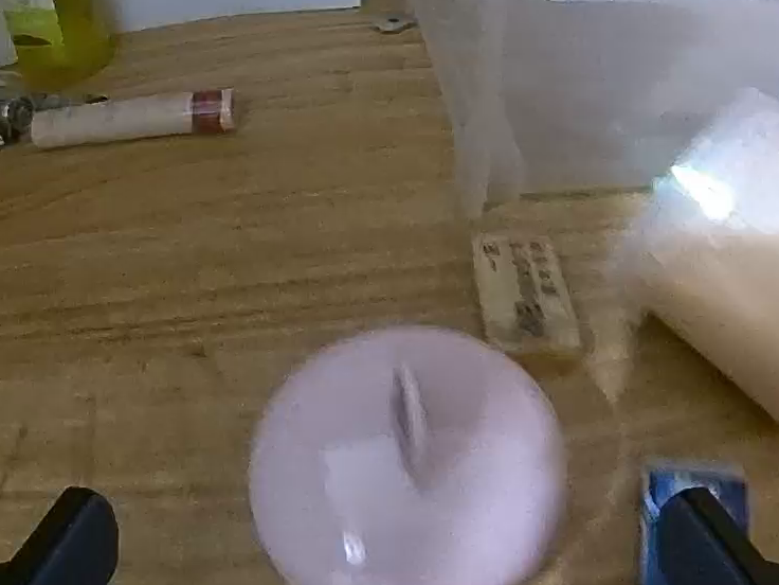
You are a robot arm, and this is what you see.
Input: So if the eraser at pixel (529, 291) were to go to where the lip stick at pixel (132, 117) is, what's that move in the camera's left/right, up/down and forward/back? (Unit: millimeters)
Output: left: 131 millimetres, then up: 67 millimetres, then forward: 52 millimetres
Input: Assuming the cream jar at pixel (767, 260) stays put, should the lip stick at pixel (132, 117) be carried down or up in the picture to reach it?
Output: down
Input: Seen from the wrist camera, is moving the cream jar at pixel (767, 260) toward the lip stick at pixel (132, 117) a move to the right or to the left?
Output: left
Input: Looking at the gripper camera image, is the eraser at pixel (529, 291) narrower than 50 millimetres?
Output: yep
Input: Relative to the cream jar at pixel (767, 260), is the lip stick at pixel (132, 117) closer to or farther from the camera?
Output: farther
